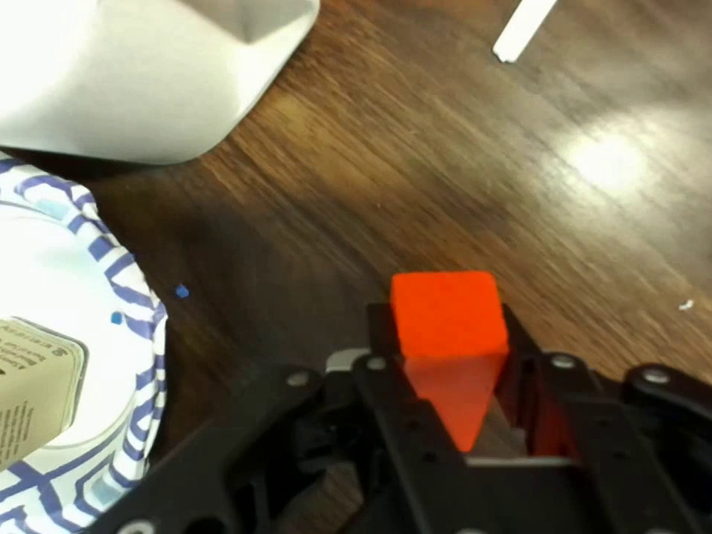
1. How far does pixel (508, 167) lie from the point of view of this shot (centimetres)?
Around 19.4 cm
2. Which is further off, the table near (428, 178) or the red block near (450, 315)?
The table
3. Work out which of pixel (149, 480) and pixel (687, 33) is closer to the camera.
Pixel (149, 480)
4. Range to pixel (410, 136) (centimetres)?
Around 19.9 cm
5. Please compute the straight-line distance between the table near (428, 178) and pixel (508, 167). Answer in centimetres.
Around 2.8 cm
